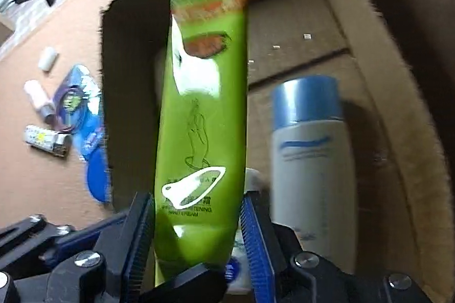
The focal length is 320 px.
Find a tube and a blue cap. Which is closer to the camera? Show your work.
Tube: at (201, 122), depth ~ 13.2 cm
Blue cap: at (307, 100), depth ~ 17.5 cm
Comparison: 13.2 < 17.5
Closer to the camera: tube
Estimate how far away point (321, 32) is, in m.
0.21
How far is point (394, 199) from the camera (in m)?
0.16
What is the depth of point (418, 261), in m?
0.14
